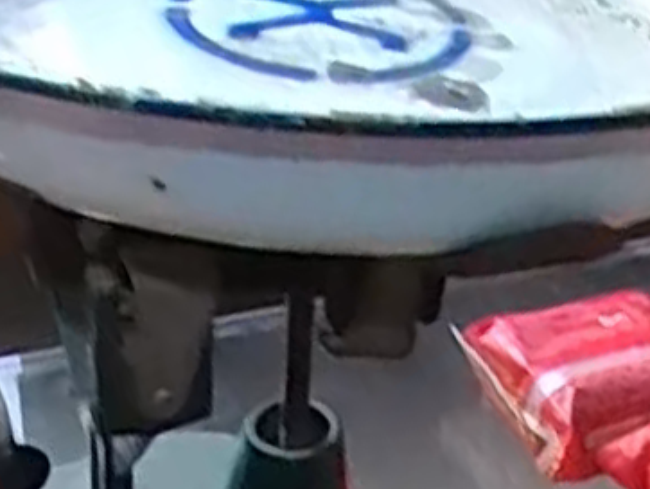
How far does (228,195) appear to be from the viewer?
20.8 cm

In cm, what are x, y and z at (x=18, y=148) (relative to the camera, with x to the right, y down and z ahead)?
(-5.6, -1.8, 21.7)

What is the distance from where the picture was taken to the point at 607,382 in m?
0.510

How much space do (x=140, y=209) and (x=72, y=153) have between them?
0.058 feet

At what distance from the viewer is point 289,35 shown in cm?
30.8

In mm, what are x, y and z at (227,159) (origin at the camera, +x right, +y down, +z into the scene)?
(-17, -14, 199)

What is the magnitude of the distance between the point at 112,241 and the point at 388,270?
65mm

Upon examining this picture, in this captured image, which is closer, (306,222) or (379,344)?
(306,222)

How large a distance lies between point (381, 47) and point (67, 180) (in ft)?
0.376

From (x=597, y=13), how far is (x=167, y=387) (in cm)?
17.9

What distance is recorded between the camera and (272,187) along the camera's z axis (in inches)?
8.08

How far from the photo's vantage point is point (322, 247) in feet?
0.724

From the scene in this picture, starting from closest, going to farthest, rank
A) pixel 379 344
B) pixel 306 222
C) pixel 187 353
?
1. pixel 306 222
2. pixel 187 353
3. pixel 379 344

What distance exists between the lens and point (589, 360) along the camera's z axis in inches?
20.46

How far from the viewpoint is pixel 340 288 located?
27.7 centimetres

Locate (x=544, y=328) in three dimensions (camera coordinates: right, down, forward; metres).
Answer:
(0.101, 0.038, 0.545)

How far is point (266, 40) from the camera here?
306mm

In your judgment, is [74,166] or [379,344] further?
[379,344]

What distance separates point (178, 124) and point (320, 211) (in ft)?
0.107

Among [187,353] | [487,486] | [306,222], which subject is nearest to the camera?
[306,222]

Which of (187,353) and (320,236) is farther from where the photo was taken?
(187,353)

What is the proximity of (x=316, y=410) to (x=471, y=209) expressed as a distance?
0.192 m

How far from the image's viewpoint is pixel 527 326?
544 mm
